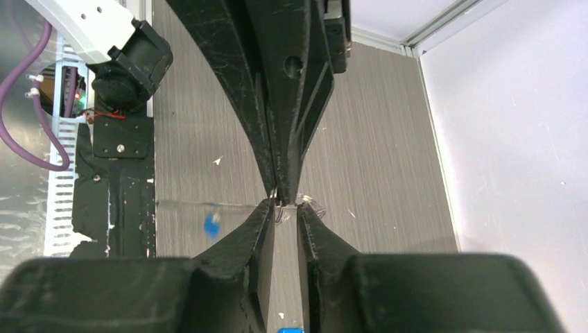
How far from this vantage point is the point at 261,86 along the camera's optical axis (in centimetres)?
13.5

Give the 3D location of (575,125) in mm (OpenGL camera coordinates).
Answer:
(569, 90, -592)

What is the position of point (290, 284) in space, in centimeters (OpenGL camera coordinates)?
(0.0, -19.8, -52.1)

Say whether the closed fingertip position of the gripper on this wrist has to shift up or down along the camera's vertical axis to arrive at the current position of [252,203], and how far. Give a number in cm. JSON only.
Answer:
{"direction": "down", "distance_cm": 4.0}

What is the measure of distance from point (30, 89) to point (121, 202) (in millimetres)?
194

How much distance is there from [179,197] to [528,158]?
0.730 meters

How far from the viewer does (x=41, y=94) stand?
0.409 m

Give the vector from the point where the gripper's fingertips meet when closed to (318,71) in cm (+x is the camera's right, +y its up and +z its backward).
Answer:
(1.8, 6.9, -0.5)

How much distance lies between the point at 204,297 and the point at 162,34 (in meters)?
0.575

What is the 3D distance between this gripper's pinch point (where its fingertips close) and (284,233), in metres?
0.401

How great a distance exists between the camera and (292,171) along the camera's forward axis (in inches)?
6.24

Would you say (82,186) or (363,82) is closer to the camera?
(82,186)

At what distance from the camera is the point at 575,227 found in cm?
59.1

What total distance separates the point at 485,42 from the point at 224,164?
0.710m

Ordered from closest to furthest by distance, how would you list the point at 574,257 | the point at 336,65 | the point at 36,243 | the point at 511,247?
the point at 336,65 < the point at 36,243 < the point at 574,257 < the point at 511,247

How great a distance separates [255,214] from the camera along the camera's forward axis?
12.0cm

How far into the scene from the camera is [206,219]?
0.479 metres

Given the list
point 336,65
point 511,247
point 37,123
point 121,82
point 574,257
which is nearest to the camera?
point 336,65

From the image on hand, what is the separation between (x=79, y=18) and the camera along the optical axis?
29.6 centimetres

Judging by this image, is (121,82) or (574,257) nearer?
(121,82)

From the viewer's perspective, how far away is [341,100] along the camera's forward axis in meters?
0.683

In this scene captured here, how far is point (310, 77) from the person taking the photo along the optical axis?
0.151 meters

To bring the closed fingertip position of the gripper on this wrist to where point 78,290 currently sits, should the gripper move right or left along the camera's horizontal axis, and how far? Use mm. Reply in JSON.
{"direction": "left", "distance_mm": 20}

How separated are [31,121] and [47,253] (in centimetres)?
17.6

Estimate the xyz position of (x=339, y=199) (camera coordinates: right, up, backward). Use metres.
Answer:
(0.101, -0.060, -0.615)

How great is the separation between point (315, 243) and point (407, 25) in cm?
92.5

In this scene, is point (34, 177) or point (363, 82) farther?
point (363, 82)
